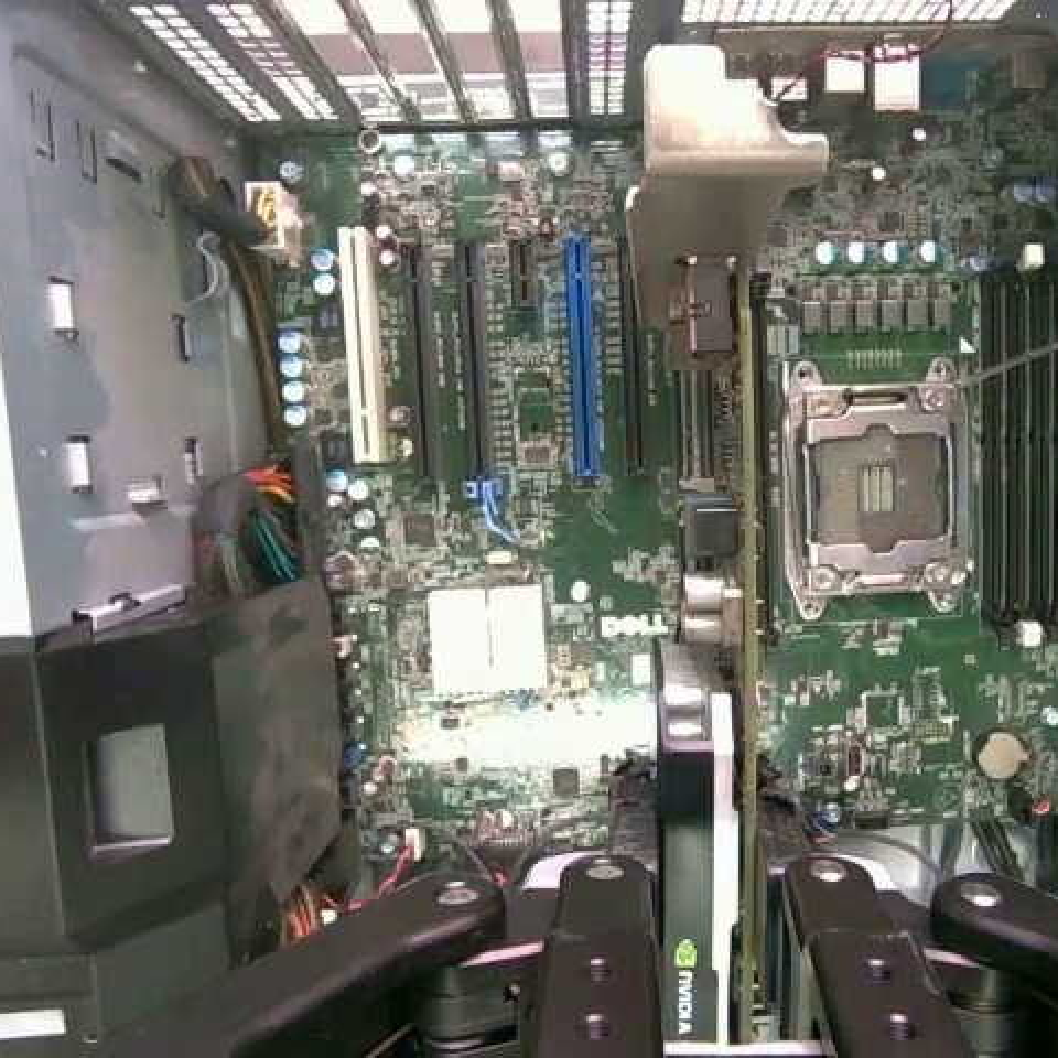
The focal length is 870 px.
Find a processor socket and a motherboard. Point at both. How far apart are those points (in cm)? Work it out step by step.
Processor socket: at (873, 452), depth ~ 34.7 cm
Motherboard: at (516, 446), depth ~ 33.9 cm
Gap across the image ~ 14.1 cm
Depth gap = 34.7 - 33.9 = 0.8 cm
Straight-line distance = sqrt(gap across the image**2 + depth gap**2) = sqrt(14.1**2 + 0.8**2) = 14.1 cm
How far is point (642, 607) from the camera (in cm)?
34.9
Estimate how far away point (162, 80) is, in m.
0.263
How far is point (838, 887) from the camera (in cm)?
10.4
